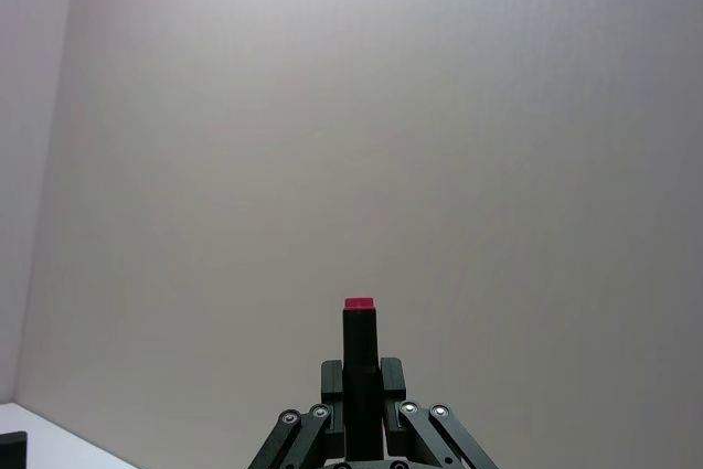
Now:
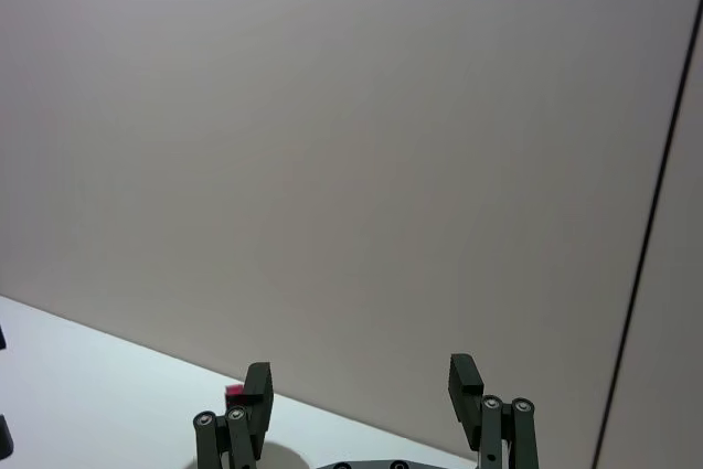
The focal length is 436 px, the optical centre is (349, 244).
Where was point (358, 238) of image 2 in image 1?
[430, 371]
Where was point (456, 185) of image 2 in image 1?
[551, 316]
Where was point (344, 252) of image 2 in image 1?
[413, 385]
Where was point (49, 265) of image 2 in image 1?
[79, 374]
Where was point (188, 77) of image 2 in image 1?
[260, 193]
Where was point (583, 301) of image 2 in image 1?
out of view
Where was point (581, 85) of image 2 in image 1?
[697, 213]
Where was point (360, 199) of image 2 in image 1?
[435, 325]
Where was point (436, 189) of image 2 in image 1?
[527, 319]
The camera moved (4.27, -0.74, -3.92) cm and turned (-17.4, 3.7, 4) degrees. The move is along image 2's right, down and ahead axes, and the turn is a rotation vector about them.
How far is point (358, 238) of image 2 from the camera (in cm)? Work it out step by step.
Match in image 1: (430, 371)
Lens distortion: small
With the camera's turn undone = (430, 371) rotated by (17.4, -3.7, -4) degrees = (402, 230)
Parallax in x = 402 - 358 = 44 px
Pixels from centre = 402 - 349 = 53 px
Depth = (focal length * move right - pixels from centre * move ahead) / parallax = (436 * 4.27 - 53 * (-3.92)) / 44 = (1861.72 - (-207.76)) / 44 = 2069.48 / 44 = 47.0 cm
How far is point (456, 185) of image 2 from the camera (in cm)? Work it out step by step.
Match in image 1: (551, 316)
Lens distortion: small
With the camera's turn undone = (551, 316) rotated by (17.4, -3.7, -4) degrees = (518, 169)
Parallax in x = 518 - 456 = 62 px
Pixels from centre = 518 - 349 = 169 px
Depth = (focal length * move right - pixels from centre * move ahead) / parallax = (436 * 4.27 - 169 * (-3.92)) / 62 = (1861.72 - (-662.48)) / 62 = 2524.2 / 62 = 40.7 cm
